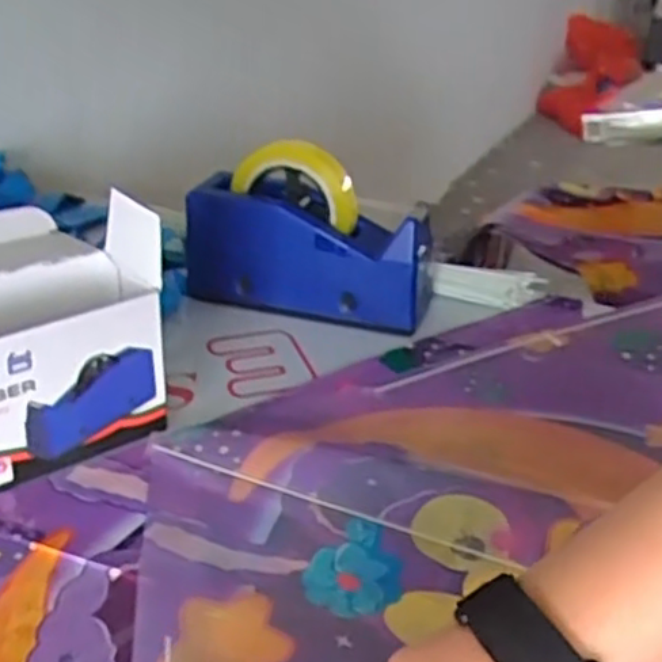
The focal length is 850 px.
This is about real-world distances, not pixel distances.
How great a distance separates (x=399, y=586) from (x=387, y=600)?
0.035 feet

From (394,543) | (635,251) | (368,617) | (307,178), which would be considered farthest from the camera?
(635,251)

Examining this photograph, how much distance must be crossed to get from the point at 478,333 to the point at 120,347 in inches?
12.26

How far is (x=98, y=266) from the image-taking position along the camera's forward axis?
0.57m

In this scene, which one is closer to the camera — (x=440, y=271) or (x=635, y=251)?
(x=440, y=271)

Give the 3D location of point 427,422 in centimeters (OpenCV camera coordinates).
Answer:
(6.7, 6.3, 58.8)

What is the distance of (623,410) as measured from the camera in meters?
0.61

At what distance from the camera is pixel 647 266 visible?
924 millimetres

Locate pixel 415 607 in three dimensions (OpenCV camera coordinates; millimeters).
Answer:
(44, 143, 437)

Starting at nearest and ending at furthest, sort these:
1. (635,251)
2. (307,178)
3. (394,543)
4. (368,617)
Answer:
(368,617) < (394,543) < (307,178) < (635,251)

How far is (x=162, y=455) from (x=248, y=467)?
0.06 metres

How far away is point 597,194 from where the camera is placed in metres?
1.16

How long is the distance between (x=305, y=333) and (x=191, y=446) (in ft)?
0.67

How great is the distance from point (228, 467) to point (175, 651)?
14.7 cm

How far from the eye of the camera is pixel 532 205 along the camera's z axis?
3.669 feet

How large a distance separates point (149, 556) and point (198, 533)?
0.03 metres

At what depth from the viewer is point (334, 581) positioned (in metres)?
0.45

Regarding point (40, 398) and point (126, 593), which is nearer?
point (126, 593)

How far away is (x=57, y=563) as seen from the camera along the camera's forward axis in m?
0.47

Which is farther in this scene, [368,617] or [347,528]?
[347,528]

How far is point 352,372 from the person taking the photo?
2.112 feet

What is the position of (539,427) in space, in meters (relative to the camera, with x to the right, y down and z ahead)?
(0.146, 0.068, 0.594)

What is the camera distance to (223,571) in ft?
1.51
